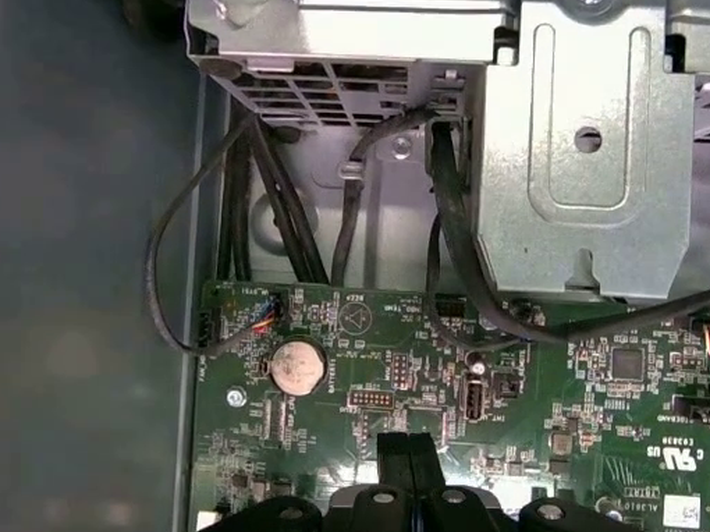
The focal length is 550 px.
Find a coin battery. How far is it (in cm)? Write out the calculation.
Position in the image: (297, 366)
Opposite edges: (277, 386), (315, 349)
Size in pixels = √((315 - 277)² + (386 - 349)²) = 53 px
Physical size ≈ 2.0 cm
Depth = focal length × physical size / size in pixels = 550 × 2.0 / 53 = 20.8 cm
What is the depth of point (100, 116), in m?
0.144
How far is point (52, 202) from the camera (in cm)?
12.7
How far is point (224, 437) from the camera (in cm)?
21.2
